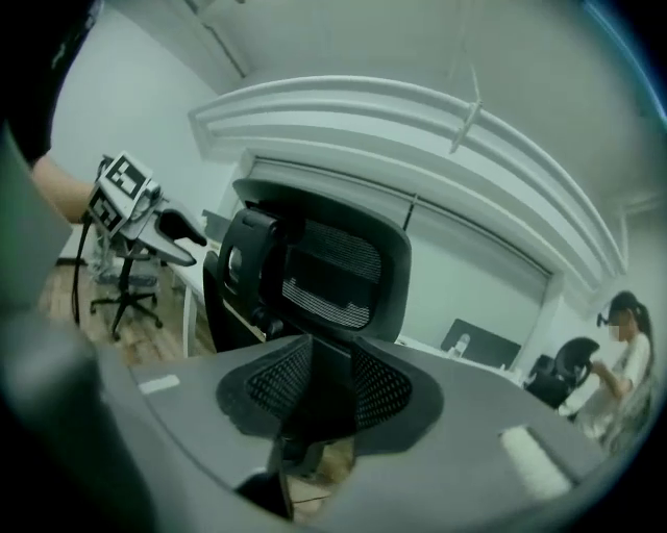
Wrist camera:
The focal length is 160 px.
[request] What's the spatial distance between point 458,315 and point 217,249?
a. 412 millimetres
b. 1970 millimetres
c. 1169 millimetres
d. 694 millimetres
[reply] b
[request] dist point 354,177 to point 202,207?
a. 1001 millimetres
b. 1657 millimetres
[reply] b
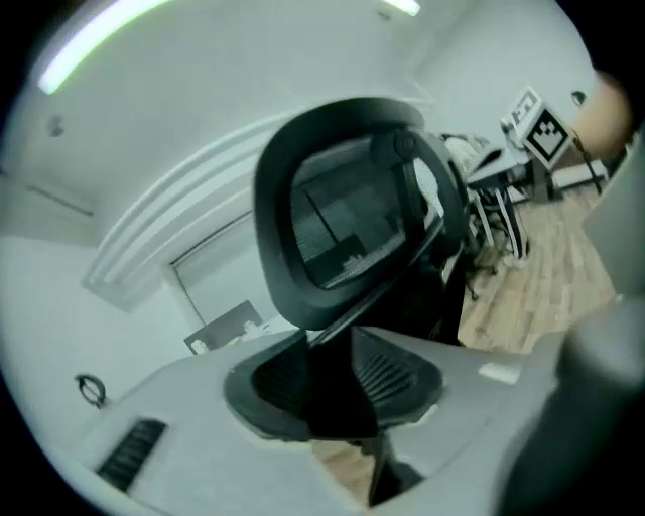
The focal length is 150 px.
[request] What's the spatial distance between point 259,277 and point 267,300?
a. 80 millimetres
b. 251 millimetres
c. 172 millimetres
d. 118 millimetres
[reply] b
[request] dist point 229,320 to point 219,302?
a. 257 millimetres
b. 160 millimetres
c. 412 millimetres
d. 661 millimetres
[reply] c
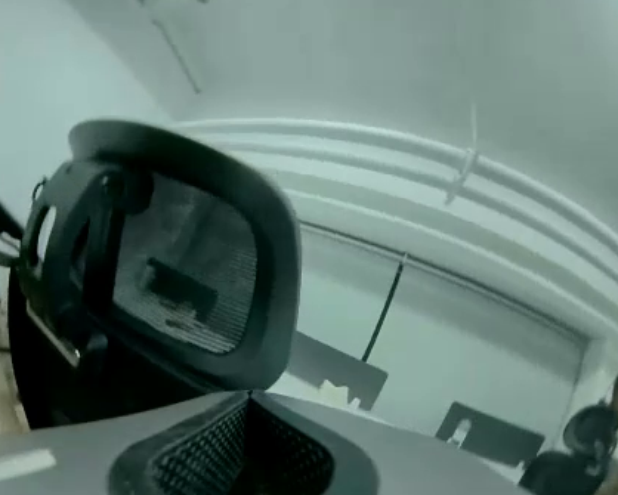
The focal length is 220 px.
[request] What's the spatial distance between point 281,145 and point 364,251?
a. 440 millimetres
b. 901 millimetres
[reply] b
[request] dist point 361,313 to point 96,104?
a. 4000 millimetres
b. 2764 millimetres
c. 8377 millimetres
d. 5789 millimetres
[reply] b
